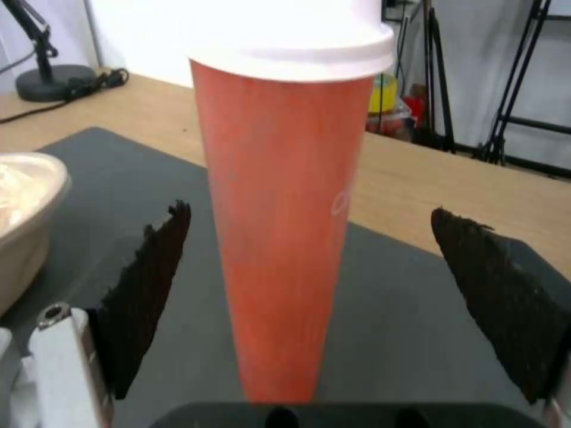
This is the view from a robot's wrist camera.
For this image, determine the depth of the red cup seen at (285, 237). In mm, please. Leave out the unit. 120
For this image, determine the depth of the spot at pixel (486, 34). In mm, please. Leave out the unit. 2005
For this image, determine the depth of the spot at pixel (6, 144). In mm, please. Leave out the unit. 455
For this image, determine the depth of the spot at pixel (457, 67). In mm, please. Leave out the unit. 2142
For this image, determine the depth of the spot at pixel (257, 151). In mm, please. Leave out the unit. 104
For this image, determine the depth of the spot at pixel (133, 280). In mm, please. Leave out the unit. 85
